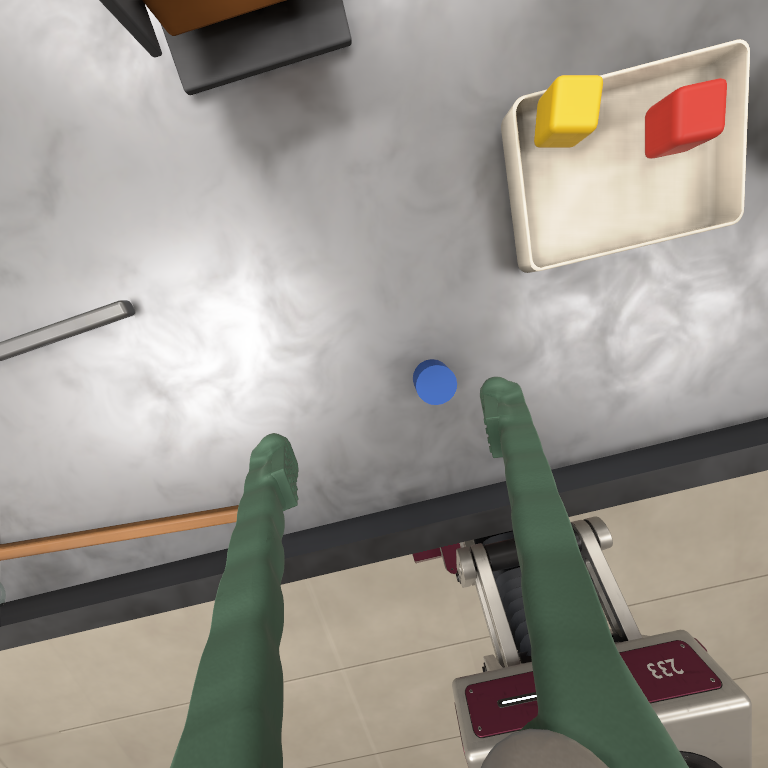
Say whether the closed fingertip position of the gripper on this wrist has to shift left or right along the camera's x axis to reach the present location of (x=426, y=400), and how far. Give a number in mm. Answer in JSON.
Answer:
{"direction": "right", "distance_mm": 38}

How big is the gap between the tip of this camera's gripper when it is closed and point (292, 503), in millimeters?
58

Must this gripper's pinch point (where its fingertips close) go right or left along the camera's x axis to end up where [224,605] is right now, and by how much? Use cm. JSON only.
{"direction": "left", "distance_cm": 3.8}

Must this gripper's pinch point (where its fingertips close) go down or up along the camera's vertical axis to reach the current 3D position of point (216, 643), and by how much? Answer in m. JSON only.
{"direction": "down", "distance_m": 0.031}

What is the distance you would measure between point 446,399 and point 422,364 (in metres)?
0.041

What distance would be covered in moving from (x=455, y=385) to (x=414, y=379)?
0.039 m

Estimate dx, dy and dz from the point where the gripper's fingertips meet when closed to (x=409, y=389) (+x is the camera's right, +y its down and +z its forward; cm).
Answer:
(2.5, -1.6, 17.0)

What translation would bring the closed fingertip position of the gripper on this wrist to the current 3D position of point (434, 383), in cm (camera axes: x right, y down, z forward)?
(4.5, -2.2, 13.5)

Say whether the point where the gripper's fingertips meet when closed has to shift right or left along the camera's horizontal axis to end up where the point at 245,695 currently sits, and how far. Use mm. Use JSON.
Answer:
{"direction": "left", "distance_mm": 25}

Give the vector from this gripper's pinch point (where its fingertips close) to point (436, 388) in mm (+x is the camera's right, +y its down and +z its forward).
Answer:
(47, -18, 136)

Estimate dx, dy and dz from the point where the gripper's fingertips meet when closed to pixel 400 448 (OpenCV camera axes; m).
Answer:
(0.016, 0.047, 0.187)

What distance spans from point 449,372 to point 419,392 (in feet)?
0.107

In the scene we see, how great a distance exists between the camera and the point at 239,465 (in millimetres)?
360

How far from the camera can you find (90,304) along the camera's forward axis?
316 millimetres

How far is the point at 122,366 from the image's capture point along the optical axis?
33.1 centimetres

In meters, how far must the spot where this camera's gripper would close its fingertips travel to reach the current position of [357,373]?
0.171

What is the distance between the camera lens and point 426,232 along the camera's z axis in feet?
1.001

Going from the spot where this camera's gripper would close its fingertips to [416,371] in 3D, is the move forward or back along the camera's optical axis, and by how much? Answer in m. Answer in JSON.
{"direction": "forward", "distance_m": 0.151}

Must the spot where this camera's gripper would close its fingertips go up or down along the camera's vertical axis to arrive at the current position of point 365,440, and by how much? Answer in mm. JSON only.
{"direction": "down", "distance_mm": 38}

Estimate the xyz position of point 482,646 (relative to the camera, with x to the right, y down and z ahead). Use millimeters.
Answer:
(454, 1210, 1544)
